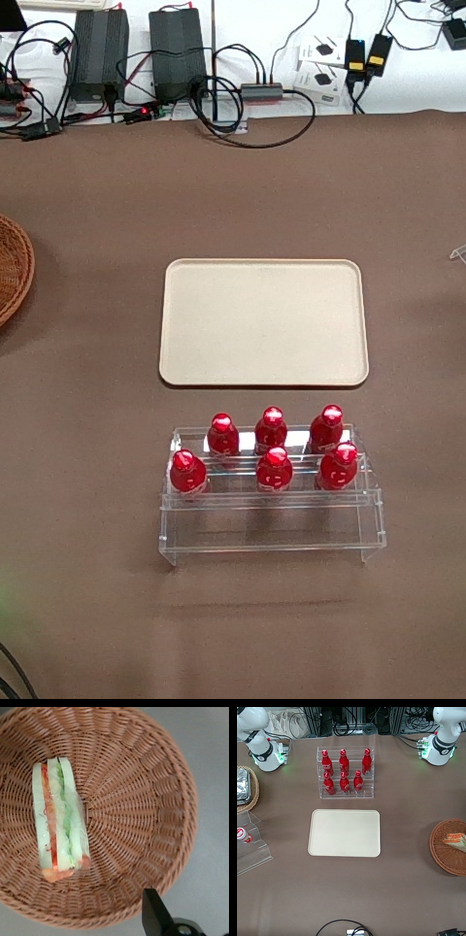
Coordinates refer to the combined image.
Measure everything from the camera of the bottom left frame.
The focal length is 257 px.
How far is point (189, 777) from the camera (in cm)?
29.6
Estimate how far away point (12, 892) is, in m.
0.340
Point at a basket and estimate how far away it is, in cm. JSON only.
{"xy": [152, 779], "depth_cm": 33.9}
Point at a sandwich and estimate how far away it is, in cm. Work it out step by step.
Pixel: (58, 821)
Endpoints: (35, 821), (83, 816)
Size in the image = sqrt((83 - 35)^2 + (821 - 816)^2) = 48 px
True size: about 5.3 cm
Distance from the camera = focal length * true size / size in the image = 257 * 5.3 / 48 = 28.4 cm
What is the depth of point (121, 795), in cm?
34.2
